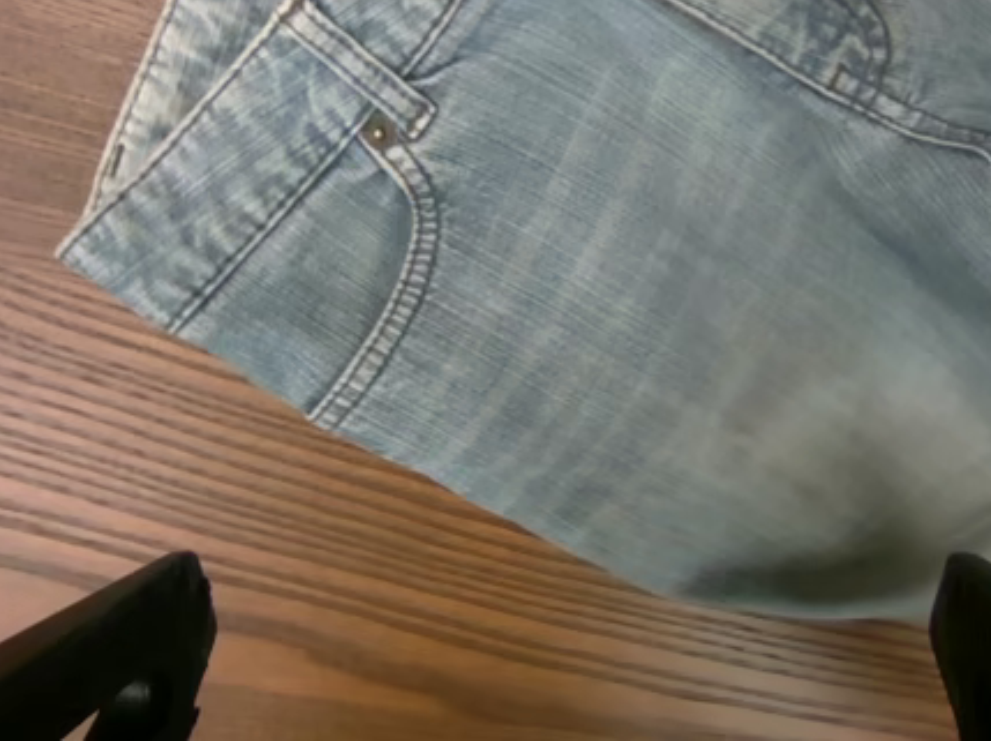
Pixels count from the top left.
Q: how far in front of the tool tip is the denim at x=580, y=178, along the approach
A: 193 mm.
